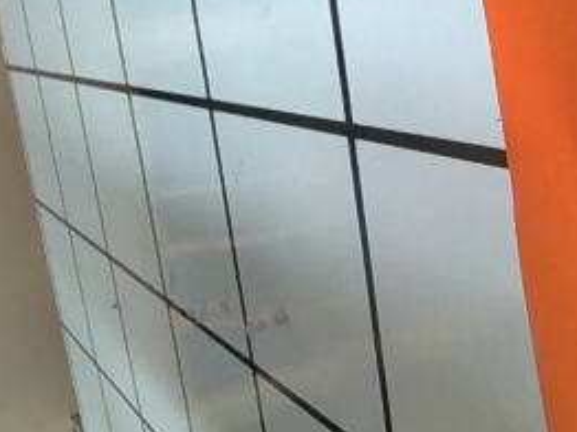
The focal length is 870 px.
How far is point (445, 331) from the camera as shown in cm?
20.7

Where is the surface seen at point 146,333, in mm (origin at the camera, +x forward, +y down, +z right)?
(484, 61, -72)

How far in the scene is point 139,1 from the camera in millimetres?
357

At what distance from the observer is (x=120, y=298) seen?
0.520 metres

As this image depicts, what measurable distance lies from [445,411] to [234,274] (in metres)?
0.135

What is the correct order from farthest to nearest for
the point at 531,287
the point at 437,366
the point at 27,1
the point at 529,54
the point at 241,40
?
the point at 27,1 → the point at 241,40 → the point at 437,366 → the point at 531,287 → the point at 529,54

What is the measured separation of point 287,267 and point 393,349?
6.3 centimetres

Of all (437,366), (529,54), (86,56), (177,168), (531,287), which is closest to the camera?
(529,54)

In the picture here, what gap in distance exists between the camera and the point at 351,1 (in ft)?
0.689

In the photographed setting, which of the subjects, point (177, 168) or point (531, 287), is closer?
point (531, 287)

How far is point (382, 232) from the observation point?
0.732ft

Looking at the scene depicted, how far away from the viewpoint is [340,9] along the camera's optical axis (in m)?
0.215

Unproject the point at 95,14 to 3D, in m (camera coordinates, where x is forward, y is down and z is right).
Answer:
(0.423, -0.095, -0.088)

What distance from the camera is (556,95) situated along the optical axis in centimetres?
14.4

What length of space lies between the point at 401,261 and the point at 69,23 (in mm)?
310

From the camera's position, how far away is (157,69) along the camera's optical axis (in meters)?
0.358

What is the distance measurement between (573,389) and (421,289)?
0.058 metres

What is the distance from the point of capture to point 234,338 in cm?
35.3

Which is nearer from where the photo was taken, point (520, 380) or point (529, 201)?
point (529, 201)

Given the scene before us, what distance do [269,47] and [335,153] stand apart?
4.3 centimetres

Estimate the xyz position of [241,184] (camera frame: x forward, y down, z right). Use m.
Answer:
(0.306, -0.011, -0.015)

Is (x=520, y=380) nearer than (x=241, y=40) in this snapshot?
Yes

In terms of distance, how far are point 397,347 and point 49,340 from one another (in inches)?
22.57
